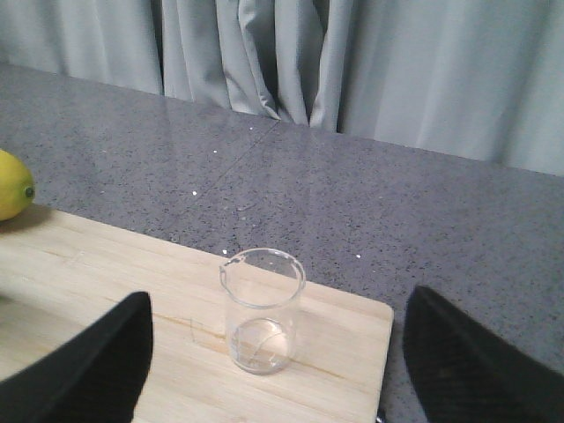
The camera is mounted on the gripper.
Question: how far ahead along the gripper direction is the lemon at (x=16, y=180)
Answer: 0.234 m

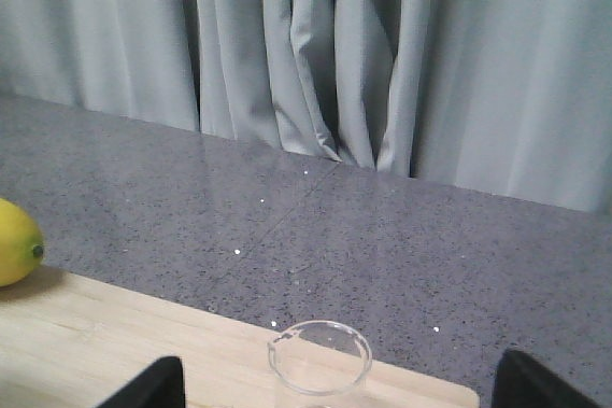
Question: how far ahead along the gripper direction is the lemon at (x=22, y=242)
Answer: 0.231 m

